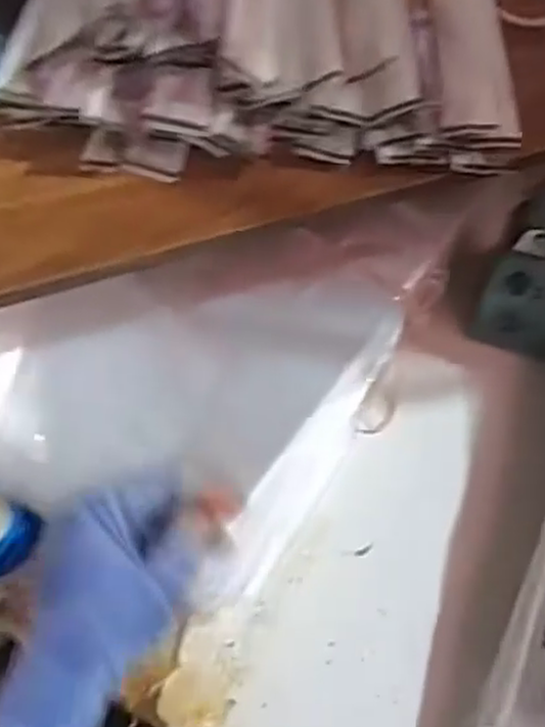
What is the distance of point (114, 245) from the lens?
0.43 m

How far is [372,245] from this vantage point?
0.52 meters

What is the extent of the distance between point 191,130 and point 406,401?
9.17 inches

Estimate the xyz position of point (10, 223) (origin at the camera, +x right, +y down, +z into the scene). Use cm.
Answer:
(-13.9, -7.4, 42.9)

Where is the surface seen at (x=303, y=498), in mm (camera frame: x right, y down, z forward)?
(21, 90, 494)

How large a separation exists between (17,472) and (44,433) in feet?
0.10

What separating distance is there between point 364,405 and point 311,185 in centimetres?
16.7

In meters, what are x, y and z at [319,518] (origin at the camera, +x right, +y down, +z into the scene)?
(0.032, 0.105, 0.496)

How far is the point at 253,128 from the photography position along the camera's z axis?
42.3 cm

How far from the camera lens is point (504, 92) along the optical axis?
0.42m

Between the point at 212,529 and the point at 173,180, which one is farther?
the point at 173,180

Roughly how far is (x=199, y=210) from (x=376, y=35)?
133 mm

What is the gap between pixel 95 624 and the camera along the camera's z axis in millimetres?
314

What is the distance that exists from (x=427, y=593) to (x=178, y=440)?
0.19m

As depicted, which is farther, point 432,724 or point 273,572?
point 273,572

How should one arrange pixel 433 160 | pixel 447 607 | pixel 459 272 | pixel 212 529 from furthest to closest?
pixel 459 272 → pixel 447 607 → pixel 433 160 → pixel 212 529

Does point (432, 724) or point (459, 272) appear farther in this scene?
point (459, 272)

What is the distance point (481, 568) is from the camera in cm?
46.5

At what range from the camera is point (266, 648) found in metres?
0.46

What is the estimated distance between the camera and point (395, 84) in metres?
0.41

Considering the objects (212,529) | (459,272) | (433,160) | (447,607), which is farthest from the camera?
(459,272)

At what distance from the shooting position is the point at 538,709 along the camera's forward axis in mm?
386

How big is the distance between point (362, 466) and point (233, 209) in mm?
196
